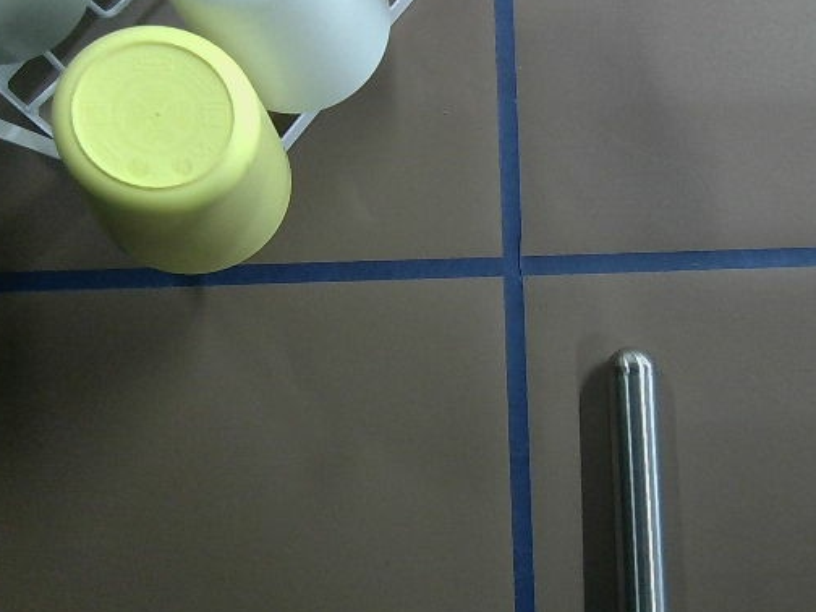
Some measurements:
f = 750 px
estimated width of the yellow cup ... 5.7 cm
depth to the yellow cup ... 21.9 cm
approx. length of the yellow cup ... 9.1 cm
